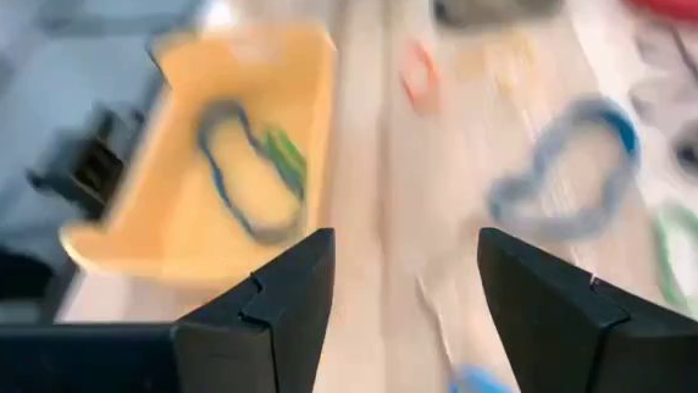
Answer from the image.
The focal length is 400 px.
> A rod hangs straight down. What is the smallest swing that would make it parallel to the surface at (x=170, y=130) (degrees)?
6
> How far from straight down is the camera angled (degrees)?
31
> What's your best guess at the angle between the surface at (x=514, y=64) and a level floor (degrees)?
0
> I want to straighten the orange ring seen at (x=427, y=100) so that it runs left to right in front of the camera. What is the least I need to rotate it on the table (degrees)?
84
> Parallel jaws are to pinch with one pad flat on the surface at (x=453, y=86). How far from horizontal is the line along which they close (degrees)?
90
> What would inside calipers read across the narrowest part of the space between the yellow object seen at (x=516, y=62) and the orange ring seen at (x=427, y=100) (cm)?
4.9
